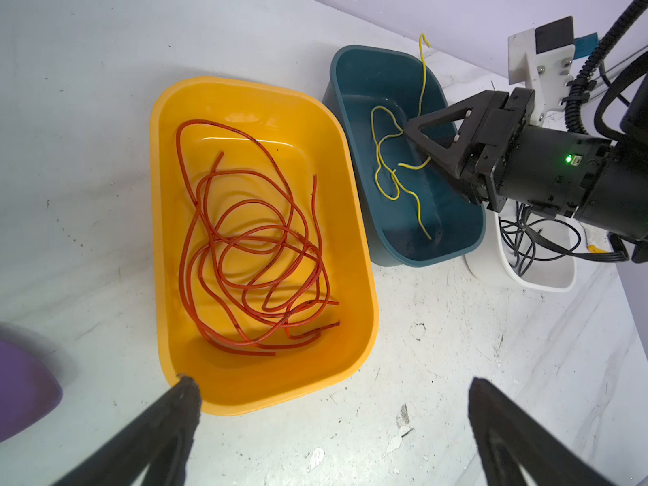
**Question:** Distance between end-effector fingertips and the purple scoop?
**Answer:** The Euclidean distance from the gripper fingertips to the purple scoop is 0.225 m.

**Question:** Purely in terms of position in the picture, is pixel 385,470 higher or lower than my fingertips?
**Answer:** Pixel 385,470 is lower in the picture.

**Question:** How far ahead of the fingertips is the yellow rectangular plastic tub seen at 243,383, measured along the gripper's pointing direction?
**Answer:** The fingertips would draw even with the yellow rectangular plastic tub seen at 243,383 after a forward move of 0.078 m.

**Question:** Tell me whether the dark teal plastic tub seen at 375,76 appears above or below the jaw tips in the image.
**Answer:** In the image, the dark teal plastic tub seen at 375,76 is above the jaw tips.

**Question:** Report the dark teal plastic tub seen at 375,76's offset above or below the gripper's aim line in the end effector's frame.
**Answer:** The up/down offset of the dark teal plastic tub seen at 375,76 from the tool axis, in the tool frame, is 0.106 m up.

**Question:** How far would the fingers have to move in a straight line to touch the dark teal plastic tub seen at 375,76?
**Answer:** Distance from the claw tips to the dark teal plastic tub seen at 375,76 is estimated at 0.365 m.

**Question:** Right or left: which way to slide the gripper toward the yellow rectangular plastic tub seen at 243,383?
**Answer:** The yellow rectangular plastic tub seen at 243,383 is positioned to the gripper's left.

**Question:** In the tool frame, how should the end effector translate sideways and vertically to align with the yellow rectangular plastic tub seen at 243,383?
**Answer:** To center the yellow rectangular plastic tub seen at 243,383 on the tool axis, the gripper moves 0.069 m to the left and 0.095 m down.

